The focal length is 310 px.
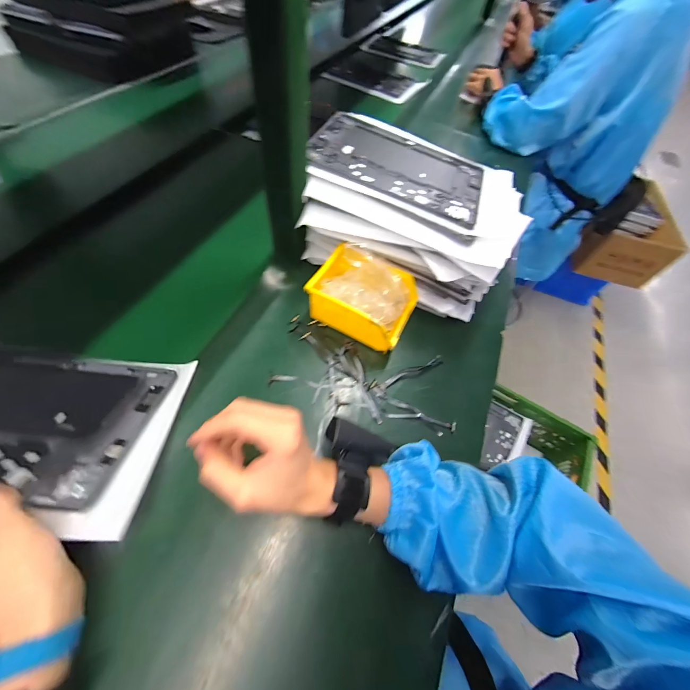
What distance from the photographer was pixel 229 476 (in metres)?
0.247

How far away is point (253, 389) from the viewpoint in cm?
39.3

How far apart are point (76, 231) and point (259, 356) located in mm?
398

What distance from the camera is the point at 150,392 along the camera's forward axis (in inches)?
14.13

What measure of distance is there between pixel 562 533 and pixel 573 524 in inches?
0.76

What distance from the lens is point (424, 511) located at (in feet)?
0.938

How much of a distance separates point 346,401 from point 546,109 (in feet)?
2.809

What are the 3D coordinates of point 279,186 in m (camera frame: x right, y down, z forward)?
(-0.082, -0.199, 0.383)

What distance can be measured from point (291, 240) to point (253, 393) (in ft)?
0.746

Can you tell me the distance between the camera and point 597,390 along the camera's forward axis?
1.274 m

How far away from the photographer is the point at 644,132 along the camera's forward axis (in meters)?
0.746

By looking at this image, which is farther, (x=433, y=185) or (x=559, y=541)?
(x=433, y=185)

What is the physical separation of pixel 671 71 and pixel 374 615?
1.144 meters

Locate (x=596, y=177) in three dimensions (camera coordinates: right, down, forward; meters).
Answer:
(0.697, -0.463, 0.846)

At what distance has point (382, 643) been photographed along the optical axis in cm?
32.8

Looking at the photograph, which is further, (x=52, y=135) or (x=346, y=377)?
(x=52, y=135)

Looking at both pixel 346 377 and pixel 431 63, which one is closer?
pixel 346 377

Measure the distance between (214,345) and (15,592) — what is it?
0.269 metres

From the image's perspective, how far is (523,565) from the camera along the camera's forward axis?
0.269 m

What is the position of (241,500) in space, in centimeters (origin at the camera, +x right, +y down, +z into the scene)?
(-8.3, 12.5, 24.4)

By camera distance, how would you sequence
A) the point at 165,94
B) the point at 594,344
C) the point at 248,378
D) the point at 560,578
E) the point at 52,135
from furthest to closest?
the point at 594,344, the point at 165,94, the point at 52,135, the point at 248,378, the point at 560,578

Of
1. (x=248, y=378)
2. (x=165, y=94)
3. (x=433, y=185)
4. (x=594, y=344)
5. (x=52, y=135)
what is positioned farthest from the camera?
(x=594, y=344)

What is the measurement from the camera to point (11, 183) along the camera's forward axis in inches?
23.43
